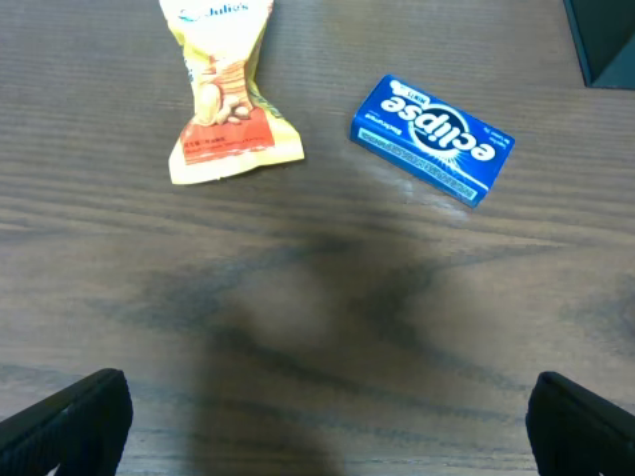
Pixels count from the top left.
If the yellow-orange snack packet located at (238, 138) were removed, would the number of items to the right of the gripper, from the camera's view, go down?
no
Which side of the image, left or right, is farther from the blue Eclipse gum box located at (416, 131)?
left
